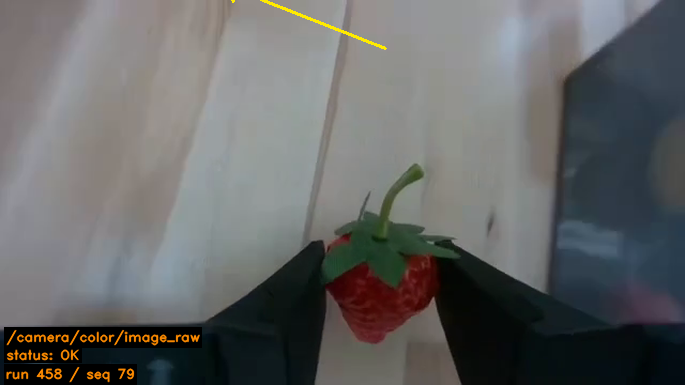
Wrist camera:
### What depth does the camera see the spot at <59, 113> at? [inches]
roughly 4.2 inches

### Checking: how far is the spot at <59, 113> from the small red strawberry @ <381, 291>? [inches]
roughly 4.4 inches

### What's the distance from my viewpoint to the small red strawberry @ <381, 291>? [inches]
roughly 3.5 inches

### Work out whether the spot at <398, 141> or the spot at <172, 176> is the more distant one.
the spot at <398, 141>

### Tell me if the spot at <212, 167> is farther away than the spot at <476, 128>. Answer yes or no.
no

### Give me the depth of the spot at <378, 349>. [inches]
roughly 4.7 inches

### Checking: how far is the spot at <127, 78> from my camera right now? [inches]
roughly 4.6 inches

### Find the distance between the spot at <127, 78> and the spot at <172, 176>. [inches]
roughly 1.5 inches

